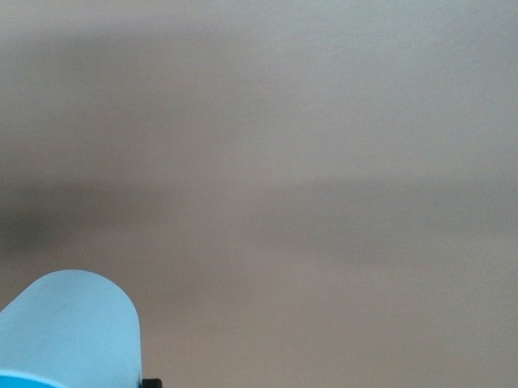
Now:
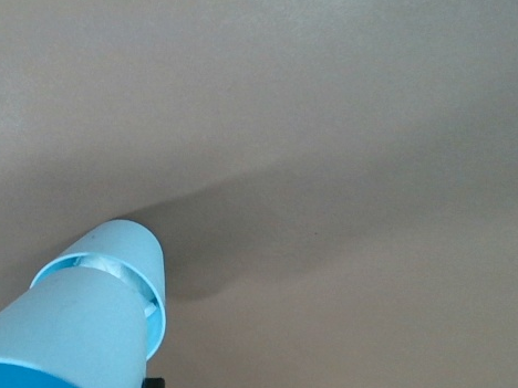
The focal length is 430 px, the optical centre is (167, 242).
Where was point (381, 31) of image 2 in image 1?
[37, 133]
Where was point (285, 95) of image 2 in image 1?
out of view
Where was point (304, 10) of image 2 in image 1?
out of view
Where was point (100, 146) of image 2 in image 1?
out of view
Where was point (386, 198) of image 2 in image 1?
[34, 238]
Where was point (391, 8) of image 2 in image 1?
[44, 122]
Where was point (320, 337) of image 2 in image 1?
out of view
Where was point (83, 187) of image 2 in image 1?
out of view
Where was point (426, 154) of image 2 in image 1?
[61, 221]
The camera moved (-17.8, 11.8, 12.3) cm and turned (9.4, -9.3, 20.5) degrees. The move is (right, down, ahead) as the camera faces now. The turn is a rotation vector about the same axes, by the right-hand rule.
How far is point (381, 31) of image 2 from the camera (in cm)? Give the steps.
Match in image 1: (37, 133)
Lens distortion: small
With the camera's turn undone = (37, 133) rotated by (-9.4, 9.3, -20.5) degrees = (95, 244)
Shift in x = 95 - 381 = -286 px
Pixels from centre = 95 - 167 = -72 px
Depth = (focal length * move right - pixels from centre * move ahead) / shift = (430 * (-17.8) - (-72) * 12.3) / (-286) = (-7654 - (-885.6)) / (-286) = -6768.4 / (-286) = 23.7 cm
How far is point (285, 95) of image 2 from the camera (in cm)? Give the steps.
Match in image 1: out of view, so can't triangulate
Depth by eye ≈ 25.2 cm
